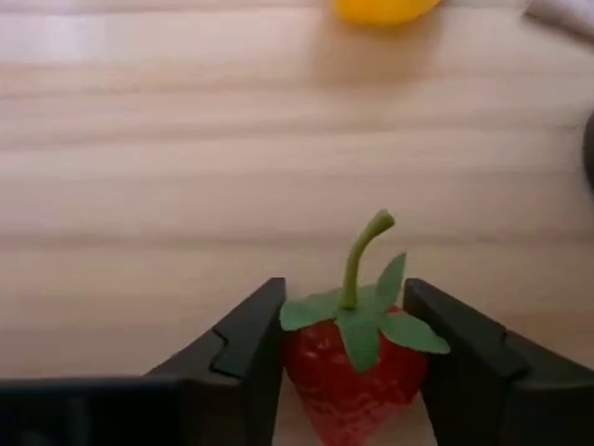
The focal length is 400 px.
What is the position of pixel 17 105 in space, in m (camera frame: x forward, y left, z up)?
(0.143, 0.097, 0.041)

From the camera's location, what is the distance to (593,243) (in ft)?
0.388

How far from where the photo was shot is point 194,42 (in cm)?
15.2

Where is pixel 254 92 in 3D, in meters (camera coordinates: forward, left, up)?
(0.143, 0.015, 0.046)

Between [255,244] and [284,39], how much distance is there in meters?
0.082

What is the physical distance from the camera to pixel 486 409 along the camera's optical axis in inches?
2.64

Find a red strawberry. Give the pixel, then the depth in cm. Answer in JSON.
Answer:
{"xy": [355, 364], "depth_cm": 8.0}

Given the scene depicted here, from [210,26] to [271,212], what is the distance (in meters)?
0.081

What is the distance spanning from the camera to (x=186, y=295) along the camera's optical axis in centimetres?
11.7

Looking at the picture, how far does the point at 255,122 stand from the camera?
5.43 inches

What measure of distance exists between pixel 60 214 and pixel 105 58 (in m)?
0.062

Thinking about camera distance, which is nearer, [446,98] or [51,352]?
[51,352]

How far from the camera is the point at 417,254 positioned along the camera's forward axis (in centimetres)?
11.9

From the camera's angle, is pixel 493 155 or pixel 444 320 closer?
pixel 444 320

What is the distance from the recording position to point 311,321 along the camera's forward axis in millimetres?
87

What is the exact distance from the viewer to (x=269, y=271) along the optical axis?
0.389ft

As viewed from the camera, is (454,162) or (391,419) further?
(454,162)

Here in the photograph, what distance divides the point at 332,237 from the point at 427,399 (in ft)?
0.169
